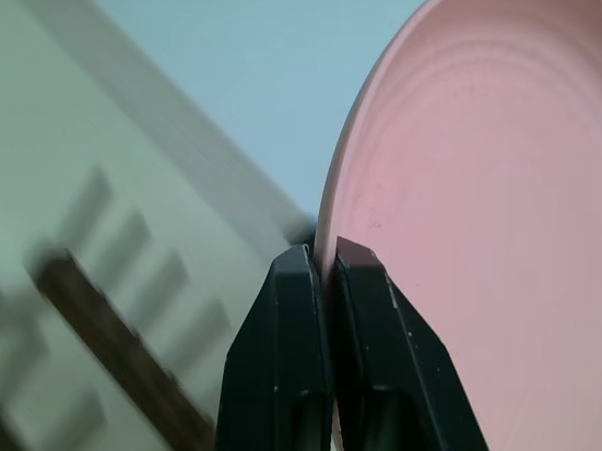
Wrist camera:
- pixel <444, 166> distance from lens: 13.7 centimeters
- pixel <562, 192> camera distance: 16.6 centimeters
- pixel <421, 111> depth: 13.2 centimeters
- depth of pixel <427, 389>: 6.2 centimeters
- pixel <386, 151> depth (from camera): 12.3 centimeters
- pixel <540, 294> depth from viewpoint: 15.3 centimeters
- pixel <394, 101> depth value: 12.3 centimeters
